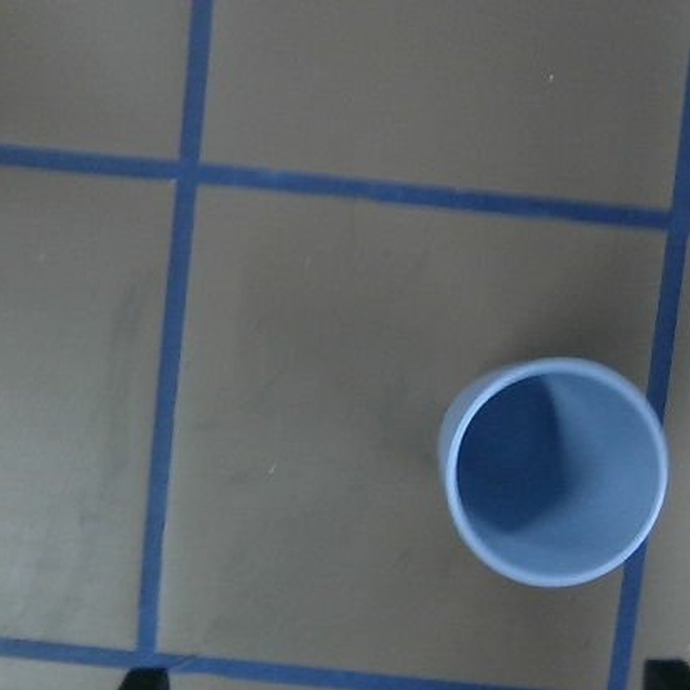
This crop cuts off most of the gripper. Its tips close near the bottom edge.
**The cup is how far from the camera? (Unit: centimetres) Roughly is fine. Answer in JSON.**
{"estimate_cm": 38}

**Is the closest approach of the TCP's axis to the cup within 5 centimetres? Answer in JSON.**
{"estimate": false}

